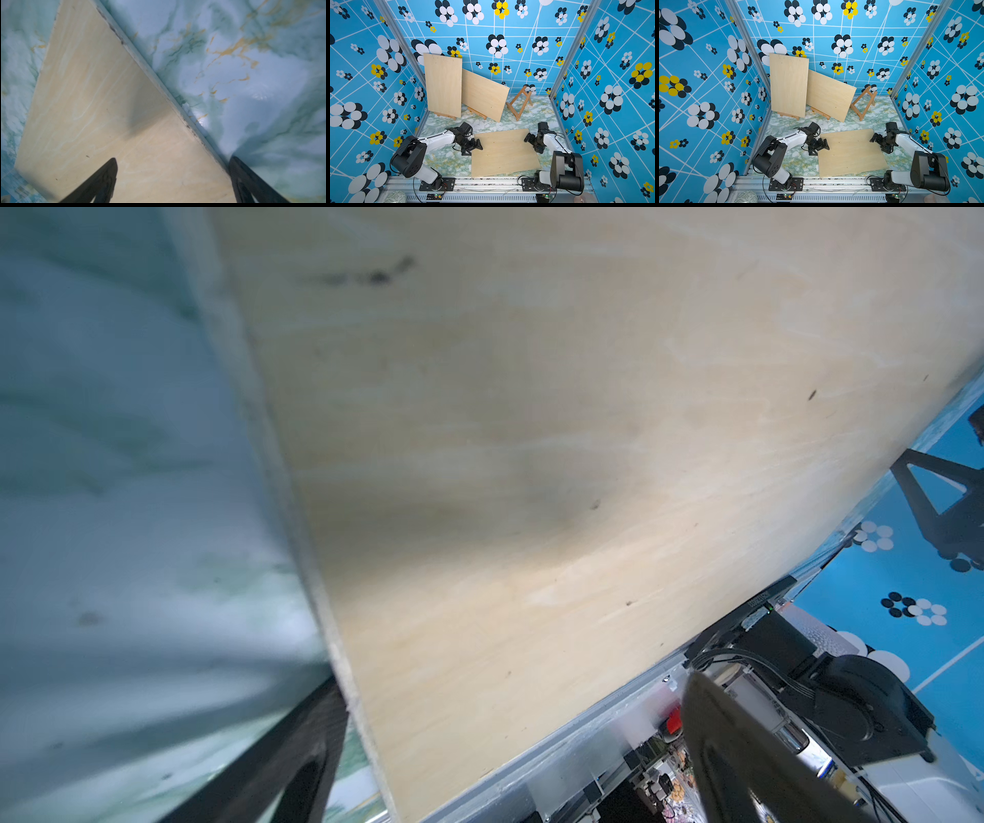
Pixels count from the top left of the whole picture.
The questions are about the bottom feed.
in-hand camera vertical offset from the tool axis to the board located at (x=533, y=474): up: 5.8 cm
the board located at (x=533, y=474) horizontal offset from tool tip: right: 0.5 cm
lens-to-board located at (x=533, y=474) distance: 7.4 cm
